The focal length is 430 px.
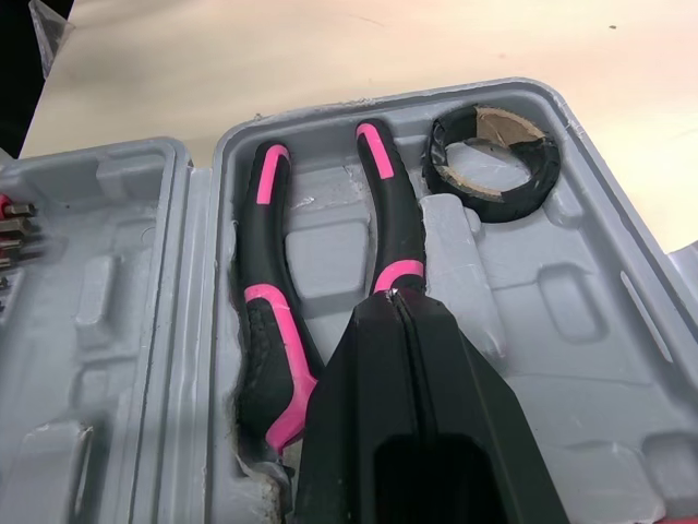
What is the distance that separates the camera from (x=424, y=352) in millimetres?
68

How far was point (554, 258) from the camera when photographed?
0.407 feet

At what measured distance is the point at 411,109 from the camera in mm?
155

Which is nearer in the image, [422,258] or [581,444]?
[581,444]

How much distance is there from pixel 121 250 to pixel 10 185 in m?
0.05

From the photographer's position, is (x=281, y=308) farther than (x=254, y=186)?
No

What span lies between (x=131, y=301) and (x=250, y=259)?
40 millimetres

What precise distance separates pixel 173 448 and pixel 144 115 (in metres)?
0.16

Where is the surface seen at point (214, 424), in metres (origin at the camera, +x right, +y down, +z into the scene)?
(-0.033, 0.039, 0.103)

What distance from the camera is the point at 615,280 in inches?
4.57

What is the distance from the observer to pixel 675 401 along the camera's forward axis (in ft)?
0.32

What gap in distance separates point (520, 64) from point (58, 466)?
220 millimetres

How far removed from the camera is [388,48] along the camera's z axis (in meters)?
0.21

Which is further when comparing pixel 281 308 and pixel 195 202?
pixel 195 202

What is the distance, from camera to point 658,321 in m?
0.10

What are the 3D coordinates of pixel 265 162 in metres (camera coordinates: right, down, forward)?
(-0.029, -0.035, 0.145)

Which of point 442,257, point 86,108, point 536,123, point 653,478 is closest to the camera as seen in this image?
point 653,478

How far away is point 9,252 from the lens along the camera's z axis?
14.6cm

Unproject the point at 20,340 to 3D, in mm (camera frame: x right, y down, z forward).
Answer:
(-102, 23, 130)

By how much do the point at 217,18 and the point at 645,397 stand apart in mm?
263

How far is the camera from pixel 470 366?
0.220 feet

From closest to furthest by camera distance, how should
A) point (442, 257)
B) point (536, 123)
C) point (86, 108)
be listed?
point (442, 257), point (536, 123), point (86, 108)

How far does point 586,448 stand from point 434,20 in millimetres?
204
